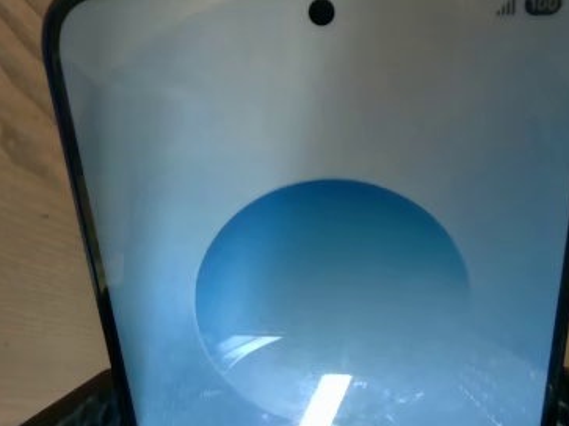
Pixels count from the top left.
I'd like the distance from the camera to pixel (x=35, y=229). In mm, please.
248 millimeters
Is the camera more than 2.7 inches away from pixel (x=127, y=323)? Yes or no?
yes
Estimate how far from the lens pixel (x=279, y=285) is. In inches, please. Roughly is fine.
3 inches
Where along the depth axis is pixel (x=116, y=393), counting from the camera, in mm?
91 millimeters
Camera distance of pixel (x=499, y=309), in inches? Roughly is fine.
3 inches
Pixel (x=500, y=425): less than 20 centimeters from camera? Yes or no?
yes
